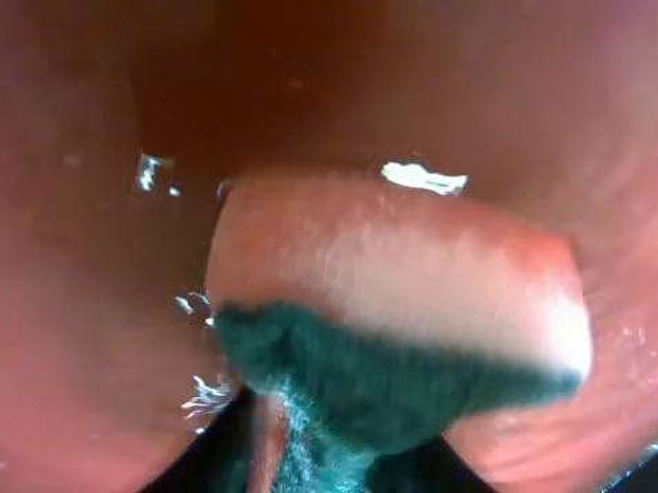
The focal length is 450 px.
> How far would I have to move to get from the spot at pixel (522, 323) to the spot at pixel (352, 310) in a straight line? In inches, please. No need to be exact. Spell it out.
one inch
> I want to know how far the sponge located at (402, 315) is from the camera. In inches, please. No need to be exact. Spell it out.
three inches
> Please compare the spot at pixel (395, 458) and the spot at pixel (525, 467) and say which is nearer to the camera.
the spot at pixel (395, 458)
> Give me the depth of the spot at pixel (352, 310). In inches, please. No need to be exact. Spell it out.
three inches
> Relative to the camera, is the spot at pixel (152, 433) farther off than the spot at pixel (522, 323)? (yes/no)
yes
> What's the range from the camera to the spot at pixel (606, 112)? In inches, please. No need to be exact. Spell it out.
two inches
> Could you estimate how far the spot at pixel (52, 277) is from the camera? In inches, please. No need to be exact. Spell it out.
three inches
> Estimate the real-world distance between the spot at pixel (606, 112) and the spot at pixel (52, 277). In inches, please. No need to be exact. Spell it out.
four inches
